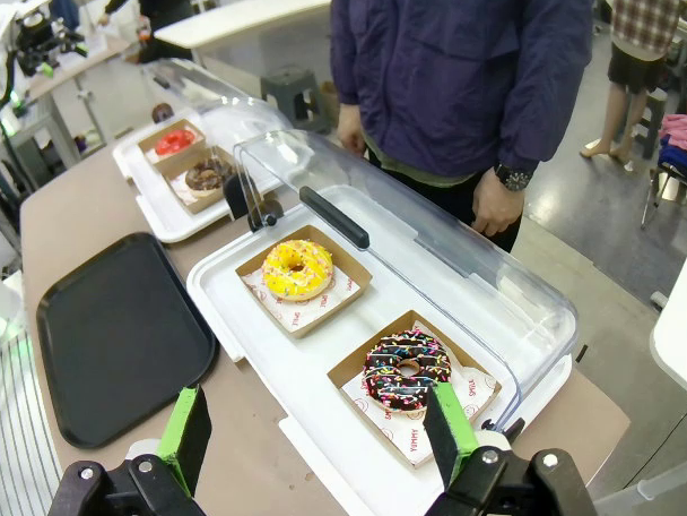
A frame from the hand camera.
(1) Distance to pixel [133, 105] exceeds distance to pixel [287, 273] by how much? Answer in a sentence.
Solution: From the viewpoint, pixel [133, 105] is farther than pixel [287, 273] by approximately 2313 millimeters.
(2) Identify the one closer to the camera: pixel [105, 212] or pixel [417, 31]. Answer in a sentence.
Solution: Between pixel [417, 31] and pixel [105, 212], the nearer to the camera turns out to be pixel [417, 31].
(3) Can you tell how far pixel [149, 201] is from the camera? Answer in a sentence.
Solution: The distance from the camera to pixel [149, 201] is 729 millimeters.
